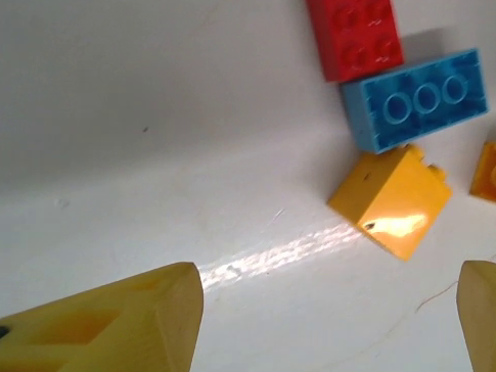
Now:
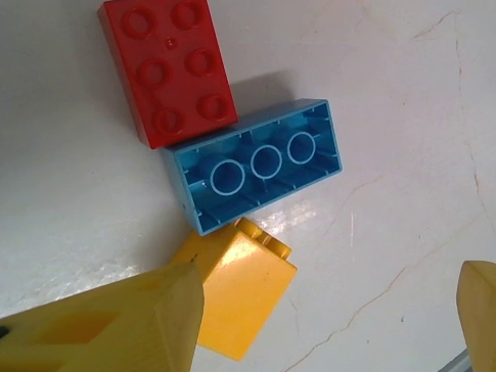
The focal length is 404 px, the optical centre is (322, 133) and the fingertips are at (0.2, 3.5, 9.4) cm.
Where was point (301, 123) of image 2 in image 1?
[454, 68]
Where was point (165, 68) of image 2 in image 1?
[352, 16]
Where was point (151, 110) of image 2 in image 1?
[342, 49]
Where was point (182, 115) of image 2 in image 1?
[364, 54]
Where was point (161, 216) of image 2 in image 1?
[337, 143]
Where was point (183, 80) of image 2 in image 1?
[365, 25]
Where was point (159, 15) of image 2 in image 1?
out of view
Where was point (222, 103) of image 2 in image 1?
[393, 46]
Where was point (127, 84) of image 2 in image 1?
[325, 28]
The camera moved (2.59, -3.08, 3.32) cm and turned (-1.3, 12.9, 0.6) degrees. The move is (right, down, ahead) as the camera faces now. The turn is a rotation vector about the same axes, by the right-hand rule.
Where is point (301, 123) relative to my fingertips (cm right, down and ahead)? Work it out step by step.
Match in image 1: (454, 68)
Lens distortion: small
Without the rotation = (454, 68) rotated by (1.3, -12.9, -0.6) degrees = (358, 61)
Parallax in y = 61 − 123 = -62 px
Pixels from centre = 61 − 133 = -72 px
Depth = (focal length × move down − pixels from centre × move ahead) / parallax = (404 × (-3.08) − (-72) × 3.32) / (-62) = (-1244.32 − (-239.04)) / (-62) = -1005.28 / (-62) = 16.2 cm
Right of the camera = (x − centre x) × depth / focal length = (301 − 322) × 16.2 / 404 = -0.8 cm
Down from the camera = (y − centre y) × depth / focal length = (123 − 133) × 16.2 / 404 = -0.4 cm
Offset = (right, down, depth) − fingertips = (-0.8, -0.4, 16.2) − (0.2, 3.5, 9.4) = (-1.0, -3.9, 6.8) cm
Is that point where the fingertips would close? no
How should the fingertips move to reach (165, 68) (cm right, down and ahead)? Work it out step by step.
Match in image 1: (352, 16)
Lens distortion: small
Without the rotation = (352, 16) rotated by (1.3, -12.9, -0.6) degrees = (259, 5)
Parallax in x = 259 − 165 = 94 px
Pixels from centre = 259 − 322 = -63 px
Depth = (focal length × move right − pixels from centre × move ahead) / parallax = (404 × 2.59 − (-63) × 3.32) / 94 = (1046.36 − (-209.16)) / 94 = 1255.52 / 94 = 13.4 cm
Right of the camera = (x − centre x) × depth / focal length = (165 − 322) × 13.4 / 404 = -5.2 cm
Down from the camera = (y − centre y) × depth / focal length = (68 − 133) × 13.4 / 404 = -2.2 cm
Offset = (right, down, depth) − fingertips = (-5.2, -2.2, 13.4) − (0.2, 3.5, 9.4) = (-5.4, -5.7, 4.0) cm
Is that point where the fingertips would close? no
